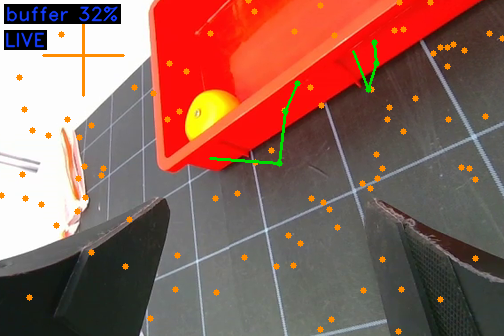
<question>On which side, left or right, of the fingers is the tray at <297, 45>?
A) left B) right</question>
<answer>B</answer>
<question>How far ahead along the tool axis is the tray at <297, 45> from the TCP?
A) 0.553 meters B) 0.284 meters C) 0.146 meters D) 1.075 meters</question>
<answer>B</answer>
